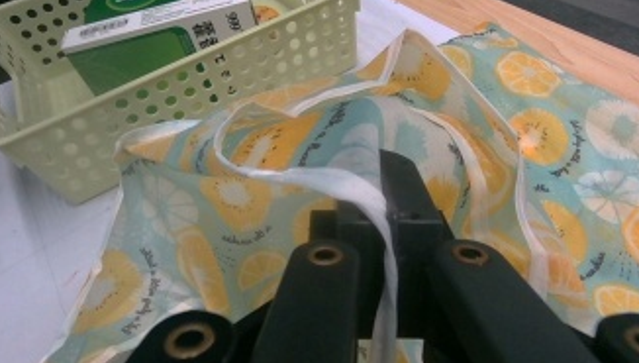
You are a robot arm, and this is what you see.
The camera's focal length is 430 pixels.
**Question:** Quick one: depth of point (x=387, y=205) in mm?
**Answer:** ~89 mm

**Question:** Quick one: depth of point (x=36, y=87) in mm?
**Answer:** ~415 mm

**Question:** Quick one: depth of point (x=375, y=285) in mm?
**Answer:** ~83 mm

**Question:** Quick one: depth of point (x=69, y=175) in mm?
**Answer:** ~311 mm

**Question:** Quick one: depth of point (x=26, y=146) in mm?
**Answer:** ~279 mm

